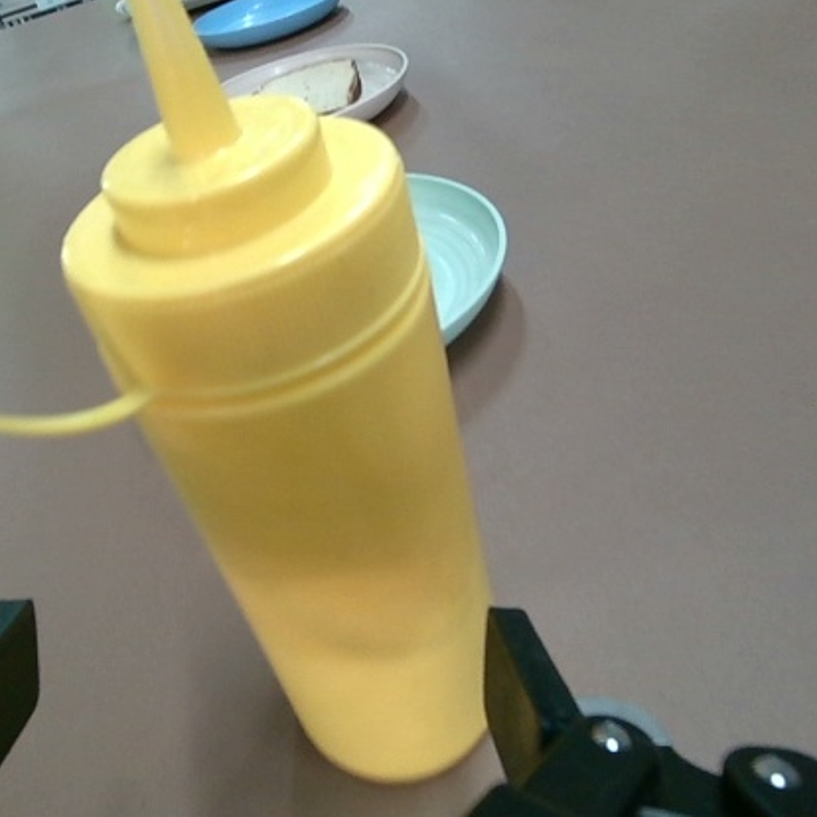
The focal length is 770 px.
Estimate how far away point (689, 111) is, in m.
0.475
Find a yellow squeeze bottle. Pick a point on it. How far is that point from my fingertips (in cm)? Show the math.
Where the fingertips would meet: pixel (268, 624), depth ≈ 16.4 cm
Yellow squeeze bottle: pixel (245, 265), depth ≈ 11.0 cm
Forward = object depth − fingertip depth = 11.0 − 16.4 = -5.4 cm
Right of the fingertips ≈ 0.0 cm
Down from the fingertips ≈ -7.1 cm
Total distance = √(forward² + right² + down²) = √((-5.4)² + 0.0² + (-7.1)²) = 8.9 cm
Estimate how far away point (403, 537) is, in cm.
14.9
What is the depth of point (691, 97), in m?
0.490
